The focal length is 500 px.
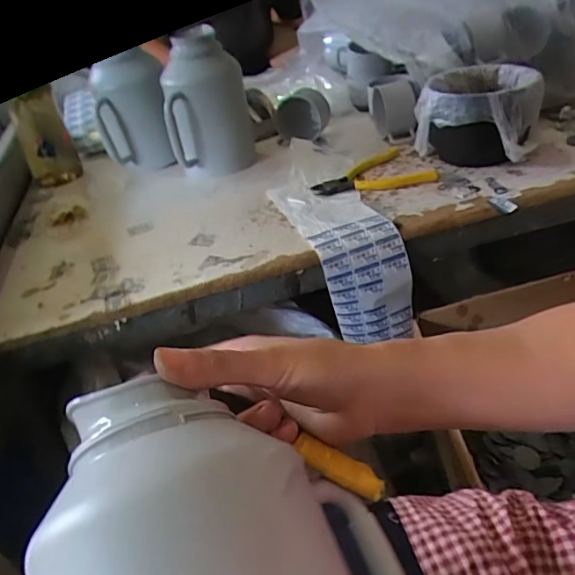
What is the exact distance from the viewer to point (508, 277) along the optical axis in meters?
1.33

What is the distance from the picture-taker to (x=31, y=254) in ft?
2.27

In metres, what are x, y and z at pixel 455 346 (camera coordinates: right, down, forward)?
(0.107, 0.038, 0.317)

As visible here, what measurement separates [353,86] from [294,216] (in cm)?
49.1

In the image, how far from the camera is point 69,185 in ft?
3.04

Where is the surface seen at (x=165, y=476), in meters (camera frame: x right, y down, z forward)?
(-0.047, 0.074, 0.192)

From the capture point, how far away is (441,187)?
0.69 meters

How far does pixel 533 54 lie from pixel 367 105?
318 mm

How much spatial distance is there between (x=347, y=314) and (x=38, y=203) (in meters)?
0.60

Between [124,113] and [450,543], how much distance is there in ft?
2.64

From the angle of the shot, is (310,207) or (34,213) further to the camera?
(34,213)

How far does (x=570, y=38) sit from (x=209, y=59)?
581mm

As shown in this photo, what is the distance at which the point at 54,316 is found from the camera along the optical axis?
57.2 cm

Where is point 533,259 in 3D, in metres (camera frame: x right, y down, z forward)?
(0.633, -0.072, 1.288)

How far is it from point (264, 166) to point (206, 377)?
26.04 inches

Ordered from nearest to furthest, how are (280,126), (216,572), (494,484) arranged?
1. (216,572)
2. (494,484)
3. (280,126)

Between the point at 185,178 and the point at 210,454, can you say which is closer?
the point at 210,454

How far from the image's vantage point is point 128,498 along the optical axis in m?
0.19

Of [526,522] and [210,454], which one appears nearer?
[210,454]

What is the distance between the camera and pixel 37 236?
747 mm

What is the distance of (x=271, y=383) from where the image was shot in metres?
0.27

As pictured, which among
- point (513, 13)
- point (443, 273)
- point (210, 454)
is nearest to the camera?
point (210, 454)

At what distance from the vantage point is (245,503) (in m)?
0.20
